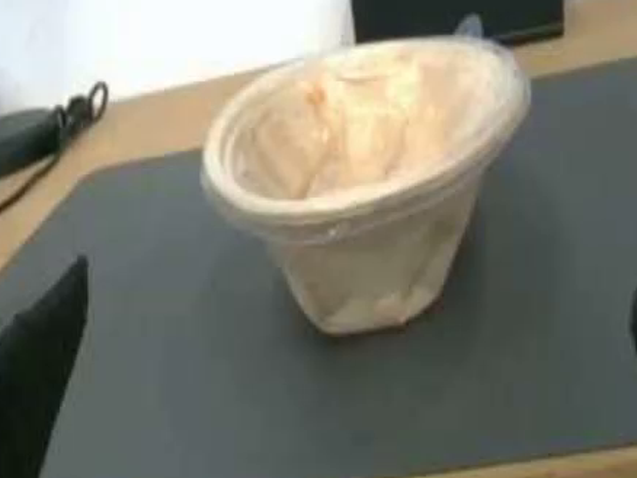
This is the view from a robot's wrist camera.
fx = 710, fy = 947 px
Query: Between the surface at (336,340) and the surface at (551,220), what's the distance? Report lengths in centimeters. Return JSON.
Result: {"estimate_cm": 13.2}
Query: Of the surface at (551,220) and the surface at (611,89), which lies nearer to the camera? Return JSON.
Result: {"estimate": "surface at (551,220)"}
Query: Need the camera-distance difference: the surface at (425,93) minus the surface at (470,201). Report lengths in centimeters. Return JSON.
Result: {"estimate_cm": 10.0}
Query: Depth-wise, how much farther is the surface at (336,340) than the surface at (547,379)? Report lengths in centimeters. Return JSON.
Result: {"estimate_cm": 5.3}
